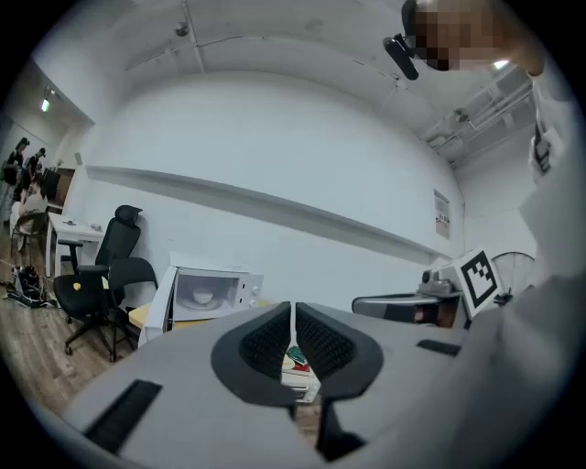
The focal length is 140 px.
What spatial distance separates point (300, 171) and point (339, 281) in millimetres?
920

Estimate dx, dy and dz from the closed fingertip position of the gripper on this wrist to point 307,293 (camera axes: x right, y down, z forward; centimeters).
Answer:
(10.4, 41.6, 93.3)

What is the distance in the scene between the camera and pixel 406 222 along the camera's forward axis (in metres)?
1.02

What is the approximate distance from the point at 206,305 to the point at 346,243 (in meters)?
1.07

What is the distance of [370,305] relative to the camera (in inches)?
6.00

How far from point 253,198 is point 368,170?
0.98 metres

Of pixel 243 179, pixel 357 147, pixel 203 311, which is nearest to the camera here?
pixel 203 311

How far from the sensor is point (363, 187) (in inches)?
39.18

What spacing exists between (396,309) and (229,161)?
3.840 ft

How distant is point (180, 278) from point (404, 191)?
183.1 cm

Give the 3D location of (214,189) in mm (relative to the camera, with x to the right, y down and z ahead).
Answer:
(-649, -377, 1027)

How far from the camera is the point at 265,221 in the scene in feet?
3.48

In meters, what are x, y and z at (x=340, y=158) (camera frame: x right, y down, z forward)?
(0.378, -0.608, 0.997)

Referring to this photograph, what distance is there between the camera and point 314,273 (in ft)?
3.50

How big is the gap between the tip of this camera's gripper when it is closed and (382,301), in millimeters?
112

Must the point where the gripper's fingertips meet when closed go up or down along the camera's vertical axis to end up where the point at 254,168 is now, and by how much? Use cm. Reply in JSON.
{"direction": "up", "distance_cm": 53.5}

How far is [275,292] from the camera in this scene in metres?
1.02

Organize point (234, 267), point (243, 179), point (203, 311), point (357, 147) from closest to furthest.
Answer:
point (203, 311), point (234, 267), point (243, 179), point (357, 147)

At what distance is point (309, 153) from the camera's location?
3.204ft

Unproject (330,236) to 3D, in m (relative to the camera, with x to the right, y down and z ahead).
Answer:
(0.304, 0.018, 1.110)

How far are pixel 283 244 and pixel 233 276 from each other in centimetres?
50.5

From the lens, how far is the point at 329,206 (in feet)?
3.12

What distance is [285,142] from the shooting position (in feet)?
3.18

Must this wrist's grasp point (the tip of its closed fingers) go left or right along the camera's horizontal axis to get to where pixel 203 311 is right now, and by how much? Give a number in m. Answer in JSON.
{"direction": "left", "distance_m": 0.426}

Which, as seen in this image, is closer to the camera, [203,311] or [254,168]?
[203,311]

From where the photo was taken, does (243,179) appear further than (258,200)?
No
